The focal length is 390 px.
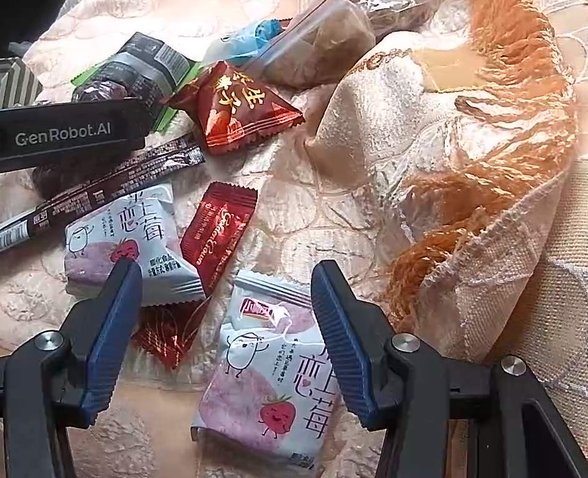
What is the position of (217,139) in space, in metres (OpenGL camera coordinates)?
(-0.034, 0.045, -0.168)

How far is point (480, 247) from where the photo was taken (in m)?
0.08

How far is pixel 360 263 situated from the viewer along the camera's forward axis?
177 millimetres

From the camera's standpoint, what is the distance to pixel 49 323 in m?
0.16

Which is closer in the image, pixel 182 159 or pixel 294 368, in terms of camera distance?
pixel 294 368

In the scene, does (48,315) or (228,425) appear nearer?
(228,425)

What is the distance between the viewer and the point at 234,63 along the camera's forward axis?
0.21 meters

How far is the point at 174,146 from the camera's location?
19.4cm

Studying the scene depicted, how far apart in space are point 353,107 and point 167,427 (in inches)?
6.54

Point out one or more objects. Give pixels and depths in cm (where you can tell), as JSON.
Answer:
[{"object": "clear bag", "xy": [318, 44]}, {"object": "white strawberry packet", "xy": [274, 375], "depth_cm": 14.5}, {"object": "long brown bar", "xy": [99, 200], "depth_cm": 17.8}]

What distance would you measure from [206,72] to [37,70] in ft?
0.60

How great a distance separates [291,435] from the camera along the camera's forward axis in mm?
139

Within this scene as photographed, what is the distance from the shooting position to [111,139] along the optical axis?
0.13 m

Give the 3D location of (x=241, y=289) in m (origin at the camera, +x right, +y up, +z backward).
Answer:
(-0.022, -0.021, -0.161)

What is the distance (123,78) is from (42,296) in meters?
0.13

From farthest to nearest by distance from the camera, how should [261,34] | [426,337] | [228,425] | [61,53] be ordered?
[61,53]
[261,34]
[228,425]
[426,337]

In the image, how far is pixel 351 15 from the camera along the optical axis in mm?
167

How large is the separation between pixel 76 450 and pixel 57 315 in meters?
0.07
